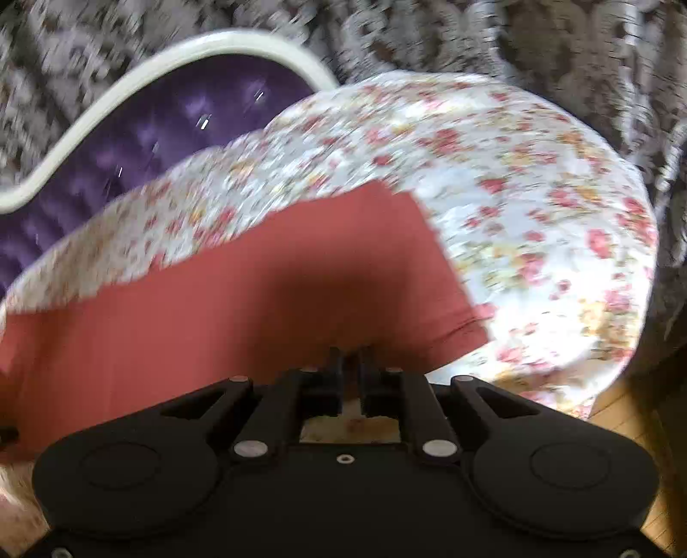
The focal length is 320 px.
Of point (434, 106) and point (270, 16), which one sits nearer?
point (434, 106)

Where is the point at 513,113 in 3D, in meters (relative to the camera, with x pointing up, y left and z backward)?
(0.215, -0.212, -0.328)

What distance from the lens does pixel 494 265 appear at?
19.6 centimetres

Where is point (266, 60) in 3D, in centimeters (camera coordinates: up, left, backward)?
(37.1, 13.5, -43.3)

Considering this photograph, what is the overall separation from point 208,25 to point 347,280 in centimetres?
54.0

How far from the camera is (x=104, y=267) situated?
33.0 cm

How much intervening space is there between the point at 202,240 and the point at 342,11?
461 mm

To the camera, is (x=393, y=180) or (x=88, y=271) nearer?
(x=393, y=180)

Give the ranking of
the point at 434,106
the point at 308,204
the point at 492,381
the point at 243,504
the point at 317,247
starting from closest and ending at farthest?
the point at 243,504 → the point at 492,381 → the point at 317,247 → the point at 308,204 → the point at 434,106

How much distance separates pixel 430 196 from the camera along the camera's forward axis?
0.827ft

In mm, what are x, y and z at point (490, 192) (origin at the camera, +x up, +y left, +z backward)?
(73, -118, -240)

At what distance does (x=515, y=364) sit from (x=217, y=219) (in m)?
0.297

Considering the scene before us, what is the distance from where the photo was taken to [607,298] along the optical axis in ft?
0.544

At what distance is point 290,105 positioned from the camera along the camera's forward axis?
0.480m

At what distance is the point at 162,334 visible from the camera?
0.735 feet

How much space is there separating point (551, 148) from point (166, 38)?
2.001 ft

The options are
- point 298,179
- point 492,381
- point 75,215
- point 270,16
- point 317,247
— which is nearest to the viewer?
point 492,381

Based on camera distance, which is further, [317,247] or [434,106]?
[434,106]

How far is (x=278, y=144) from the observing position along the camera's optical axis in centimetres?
40.2

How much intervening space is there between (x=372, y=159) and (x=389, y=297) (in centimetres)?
17.1

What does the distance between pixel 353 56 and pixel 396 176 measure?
0.382 m

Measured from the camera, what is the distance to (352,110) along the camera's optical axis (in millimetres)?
415

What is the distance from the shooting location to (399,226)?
0.750 feet
